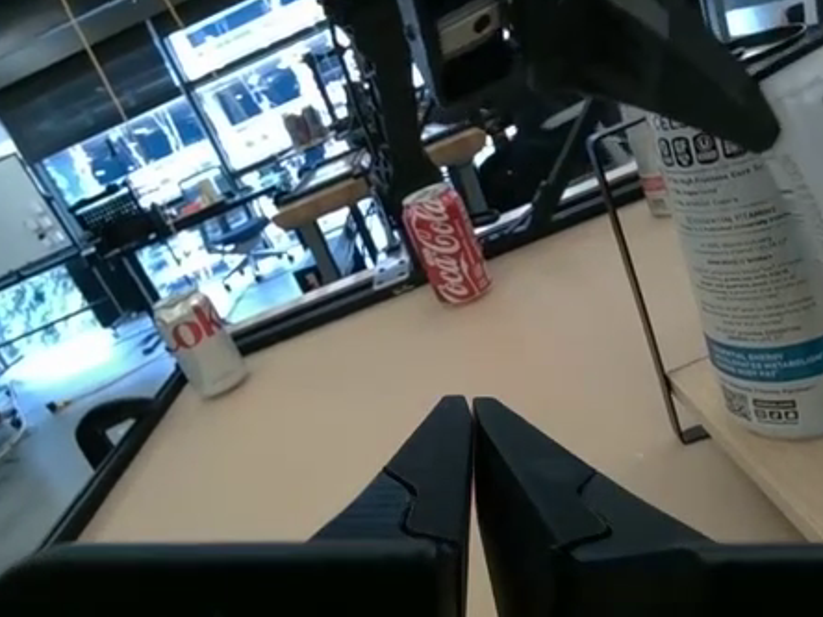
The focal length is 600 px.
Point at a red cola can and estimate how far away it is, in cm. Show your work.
Pixel: (443, 245)
Endpoints: (422, 188), (468, 303)
Size in the image = sqrt((468 - 422)^2 + (303 - 188)^2) = 124 px
Real size ≈ 13.8 cm
Depth = focal length * real size / size in the image = 600 * 13.8 / 124 = 66.8 cm
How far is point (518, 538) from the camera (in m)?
0.073
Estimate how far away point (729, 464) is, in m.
0.333
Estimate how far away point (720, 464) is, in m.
0.336
